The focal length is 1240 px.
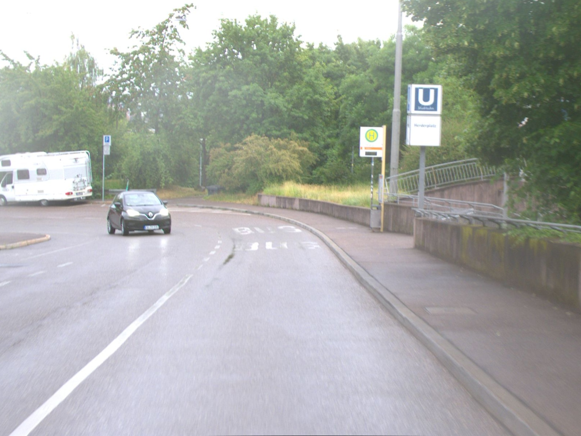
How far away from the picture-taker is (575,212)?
59.3ft

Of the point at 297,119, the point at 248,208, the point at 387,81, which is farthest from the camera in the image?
the point at 387,81

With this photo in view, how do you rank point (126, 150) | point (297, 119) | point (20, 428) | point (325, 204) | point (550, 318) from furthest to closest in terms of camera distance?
point (126, 150)
point (297, 119)
point (325, 204)
point (550, 318)
point (20, 428)

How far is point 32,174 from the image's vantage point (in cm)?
7148

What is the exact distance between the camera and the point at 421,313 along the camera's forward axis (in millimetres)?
14802

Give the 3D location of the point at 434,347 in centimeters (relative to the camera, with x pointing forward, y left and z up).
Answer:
(1213, -140, -125)

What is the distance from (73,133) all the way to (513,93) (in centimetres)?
5929

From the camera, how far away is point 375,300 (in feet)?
57.7

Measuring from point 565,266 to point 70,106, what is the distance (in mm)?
63474

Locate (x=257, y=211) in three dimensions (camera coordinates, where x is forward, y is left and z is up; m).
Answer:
(56.70, 1.51, 0.30)

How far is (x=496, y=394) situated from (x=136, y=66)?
233 ft

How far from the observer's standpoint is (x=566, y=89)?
17796 mm

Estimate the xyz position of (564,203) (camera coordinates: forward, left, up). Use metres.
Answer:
(18.56, -4.10, 0.21)

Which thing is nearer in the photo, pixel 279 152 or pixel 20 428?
pixel 20 428

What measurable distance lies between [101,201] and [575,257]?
57.9 meters

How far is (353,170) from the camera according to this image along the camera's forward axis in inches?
2971

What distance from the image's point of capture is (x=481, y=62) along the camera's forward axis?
19.7 metres

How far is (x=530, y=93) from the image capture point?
1755 centimetres

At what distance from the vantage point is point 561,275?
15278mm

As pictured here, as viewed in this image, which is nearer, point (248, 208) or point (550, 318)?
point (550, 318)

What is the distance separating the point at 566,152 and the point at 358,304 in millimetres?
3938

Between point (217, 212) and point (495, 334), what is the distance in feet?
151

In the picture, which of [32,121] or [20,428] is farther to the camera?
[32,121]
